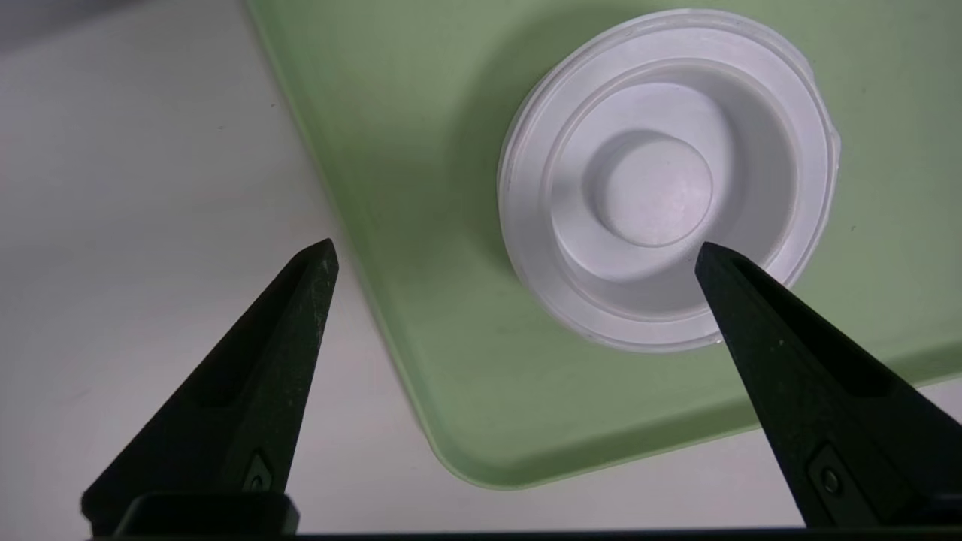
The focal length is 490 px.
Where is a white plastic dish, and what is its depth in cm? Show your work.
Position in the image: (670, 155)
Edges: (529, 288), (810, 68)
Size in the image = √((810 - 529)² + (288 - 68)²) = 357 px
Physical size ≈ 10.3 cm
Distance from the camera = focal length × physical size / size in the image = 490 × 10.3 / 357 = 14.1 cm
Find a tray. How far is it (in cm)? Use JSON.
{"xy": [409, 74], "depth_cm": 16.9}
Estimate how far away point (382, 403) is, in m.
0.213
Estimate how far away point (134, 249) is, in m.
0.190
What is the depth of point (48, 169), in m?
0.180
